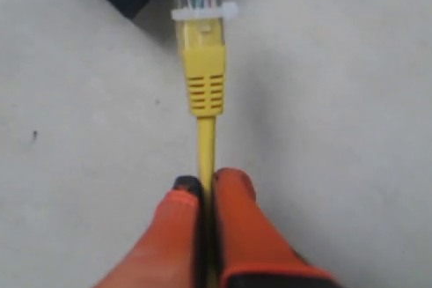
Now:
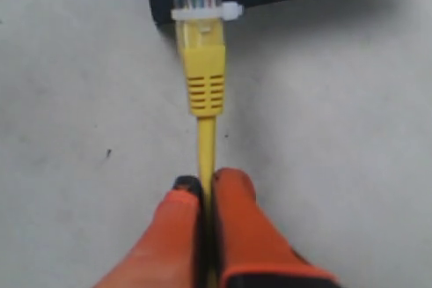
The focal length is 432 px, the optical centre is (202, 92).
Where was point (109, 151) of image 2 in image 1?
[35, 132]
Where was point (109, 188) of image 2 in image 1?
[41, 169]
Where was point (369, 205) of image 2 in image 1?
[313, 154]
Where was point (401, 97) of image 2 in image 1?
[334, 39]
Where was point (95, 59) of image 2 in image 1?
[5, 36]
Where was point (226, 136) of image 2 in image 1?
[158, 102]
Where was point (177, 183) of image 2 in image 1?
on the gripper
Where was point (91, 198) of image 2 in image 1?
[23, 182]
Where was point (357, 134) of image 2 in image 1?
[293, 83]
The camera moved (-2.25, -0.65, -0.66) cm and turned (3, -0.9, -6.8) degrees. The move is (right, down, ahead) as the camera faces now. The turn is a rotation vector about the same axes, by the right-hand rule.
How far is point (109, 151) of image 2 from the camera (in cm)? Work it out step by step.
In image 1: (35, 132)
Lens distortion: small
Corrected for the turn = (35, 132) rotated by (-3, 0.9, 6.8) degrees = (37, 135)
Shift in x = 37 - 109 = -72 px
Pixels from centre = 37 - 202 = -165 px
Depth = (focal length · move right - pixels from centre · move ahead) / shift = (432 · (-2.25) - (-165) · (-0.66)) / (-72) = (-972 - 108.9) / (-72) = -1080.9 / (-72) = 15.0 cm
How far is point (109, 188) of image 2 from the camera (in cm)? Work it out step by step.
In image 1: (41, 169)
Lens distortion: small
Corrected for the turn = (41, 169) rotated by (-3, 0.9, 6.8) degrees = (38, 173)
Shift in x = 38 - 109 = -71 px
Pixels from centre = 38 - 202 = -164 px
Depth = (focal length · move right - pixels from centre · move ahead) / shift = (432 · (-2.25) - (-164) · (-0.66)) / (-71) = (-972 - 108.24) / (-71) = -1080.24 / (-71) = 15.2 cm
